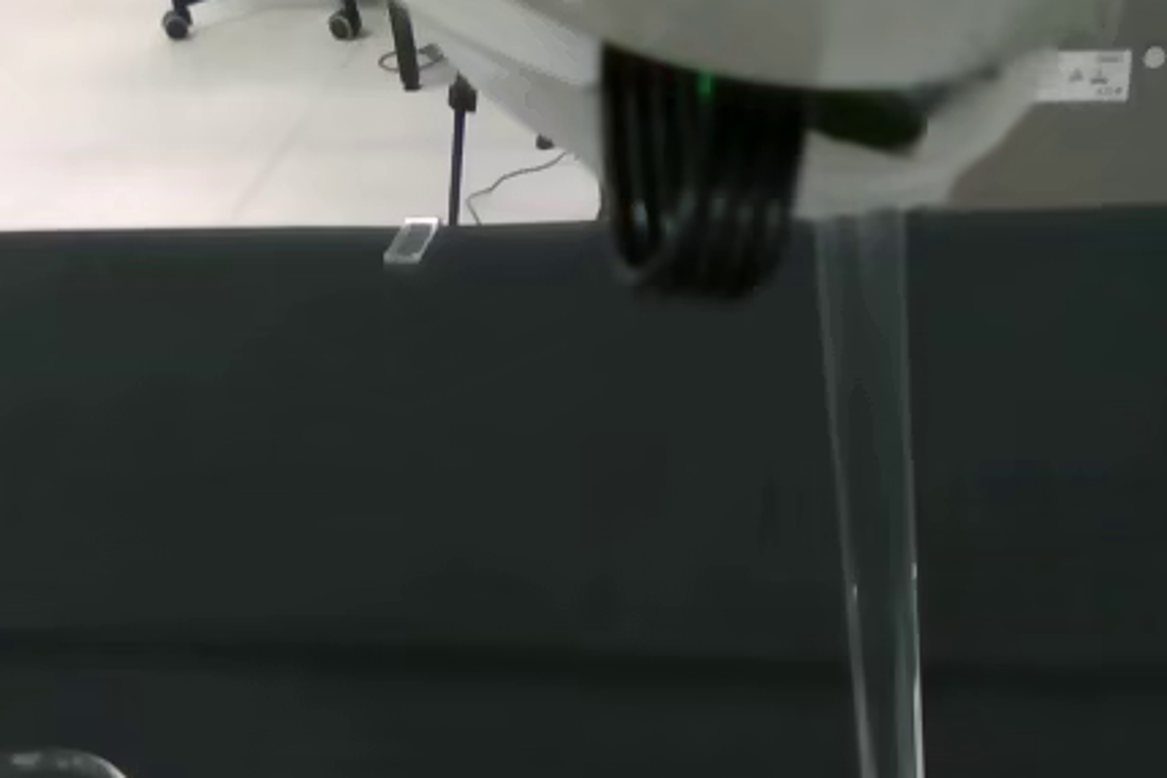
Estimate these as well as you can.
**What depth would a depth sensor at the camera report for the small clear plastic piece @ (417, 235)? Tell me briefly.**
The depth of the small clear plastic piece @ (417, 235) is 83.2 centimetres.

